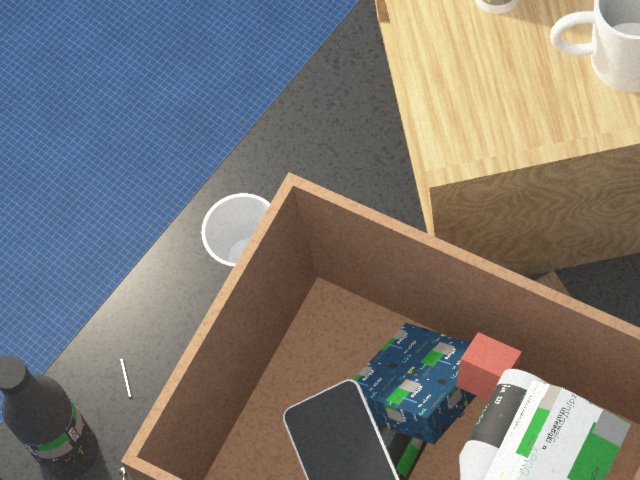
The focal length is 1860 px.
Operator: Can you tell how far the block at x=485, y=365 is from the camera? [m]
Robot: 1.65
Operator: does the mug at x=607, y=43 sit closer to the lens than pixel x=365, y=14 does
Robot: Yes
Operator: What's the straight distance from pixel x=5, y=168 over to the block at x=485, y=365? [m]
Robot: 1.33
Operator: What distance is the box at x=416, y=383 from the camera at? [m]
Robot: 1.69
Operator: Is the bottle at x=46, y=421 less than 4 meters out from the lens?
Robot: Yes
